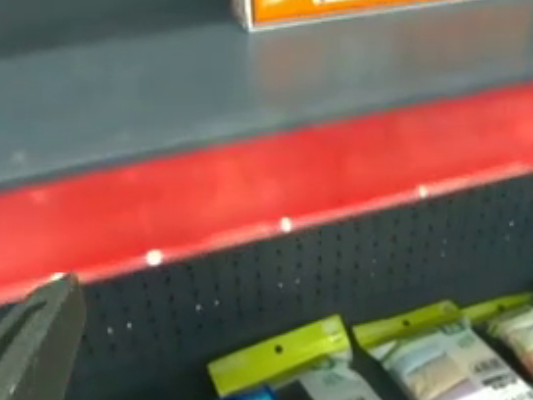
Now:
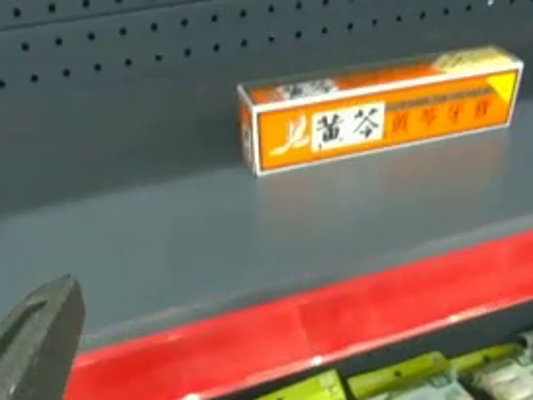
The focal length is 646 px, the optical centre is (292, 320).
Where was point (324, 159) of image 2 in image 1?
[327, 16]
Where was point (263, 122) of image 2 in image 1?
out of view
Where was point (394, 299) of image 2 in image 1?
[413, 145]
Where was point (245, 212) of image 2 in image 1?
[234, 59]
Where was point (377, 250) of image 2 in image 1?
[391, 84]
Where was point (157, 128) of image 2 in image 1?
out of view
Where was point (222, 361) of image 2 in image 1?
[203, 210]
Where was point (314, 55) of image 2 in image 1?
out of view
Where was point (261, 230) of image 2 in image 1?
[252, 72]
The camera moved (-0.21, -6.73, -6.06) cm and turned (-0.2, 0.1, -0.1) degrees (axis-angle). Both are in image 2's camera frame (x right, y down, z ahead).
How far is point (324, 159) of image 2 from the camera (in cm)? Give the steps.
Same point in image 1: (327, 16)
Lens distortion: small
Corrected for the turn = (327, 16) rotated by (0.2, -0.1, 0.1) degrees = (326, 13)
Disparity in y = 13 − 159 = -146 px
Pixels from centre = 13 − 320 = -307 px
Depth = (focal length × move down − pixels from centre × move ahead) / disparity = (646 × (-6.73) − (-307) × (-6.06)) / (-146) = (-4347.58 − 1860.42) / (-146) = -6208 / (-146) = 42.5 cm
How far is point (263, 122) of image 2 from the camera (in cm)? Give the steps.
Same point in image 1: out of view, so can't triangulate
Depth by eye ≈ 38.9 cm
